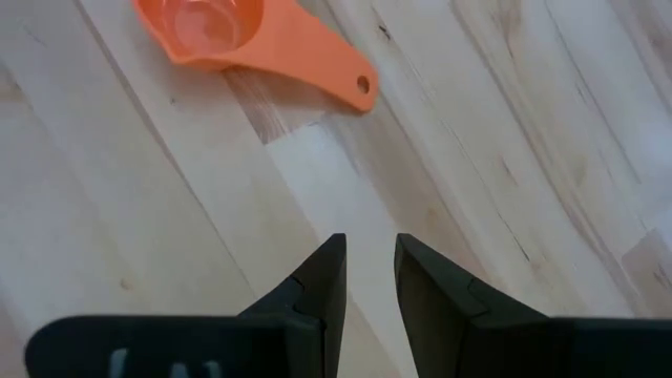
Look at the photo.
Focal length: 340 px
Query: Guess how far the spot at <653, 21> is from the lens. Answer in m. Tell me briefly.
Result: Around 0.273 metres.
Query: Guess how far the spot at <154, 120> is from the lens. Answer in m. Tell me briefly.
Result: Around 0.173 metres.
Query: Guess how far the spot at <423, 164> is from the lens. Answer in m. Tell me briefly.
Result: Around 0.209 metres.
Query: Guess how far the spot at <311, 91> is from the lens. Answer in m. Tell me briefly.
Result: Around 0.195 metres.
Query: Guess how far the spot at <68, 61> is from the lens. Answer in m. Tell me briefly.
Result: Around 0.166 metres.
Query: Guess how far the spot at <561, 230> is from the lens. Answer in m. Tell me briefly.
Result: Around 0.231 metres.
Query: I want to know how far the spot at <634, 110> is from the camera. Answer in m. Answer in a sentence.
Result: The depth is 0.259 metres.
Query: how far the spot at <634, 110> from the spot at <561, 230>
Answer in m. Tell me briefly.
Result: Around 0.121 metres, point to point.
